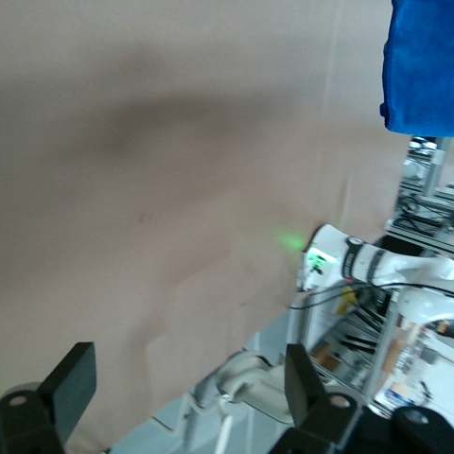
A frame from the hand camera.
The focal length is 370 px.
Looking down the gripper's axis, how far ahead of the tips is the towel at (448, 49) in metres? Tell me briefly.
Approximately 0.198 m.
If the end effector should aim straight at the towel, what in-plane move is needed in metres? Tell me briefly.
Roughly 0.232 m right and 0.217 m up.
